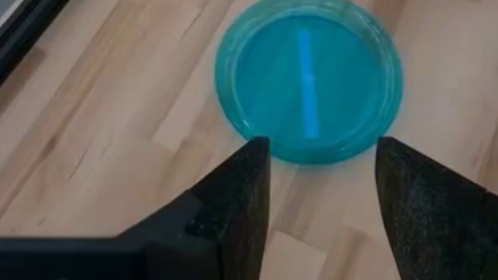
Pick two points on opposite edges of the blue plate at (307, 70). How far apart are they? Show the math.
Real span ≈ 15.8 cm
Opposite edges: (230, 28), (388, 126)
Span in pixels = √((388 - 230)² + (126 - 28)²) = 186 px
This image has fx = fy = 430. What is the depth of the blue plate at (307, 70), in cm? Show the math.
Distance from the camera = focal length · real span / span in pixels = 430 · 15.8 / 186 = 36.5 cm
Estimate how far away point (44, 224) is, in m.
0.311
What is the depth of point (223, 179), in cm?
8.0
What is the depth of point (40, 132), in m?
0.336
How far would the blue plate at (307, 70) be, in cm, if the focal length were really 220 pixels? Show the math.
Distance from the camera = focal length · real span / span in pixels = 220 · 15.8 / 186 = 18.7 cm
